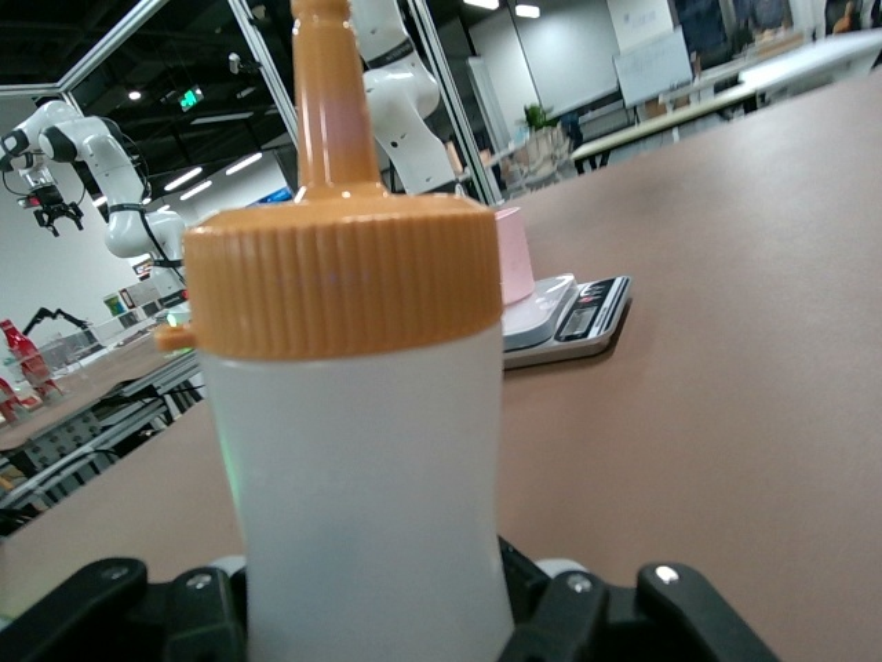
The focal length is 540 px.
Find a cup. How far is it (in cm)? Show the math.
Position in the image: (513, 254)
Edge pixels: (510, 207), (519, 300)
Span in the image = √((519 − 510)² + (300 − 207)²) = 93 px
Physical span ≈ 9.1 cm
Distance from the camera = focal length × physical span / span in the image = 540 × 9.1 / 93 = 52.8 cm
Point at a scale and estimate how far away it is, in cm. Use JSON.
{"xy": [572, 315], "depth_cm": 48.8}
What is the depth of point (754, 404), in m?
0.30
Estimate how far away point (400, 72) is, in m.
1.05
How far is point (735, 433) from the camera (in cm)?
28.5
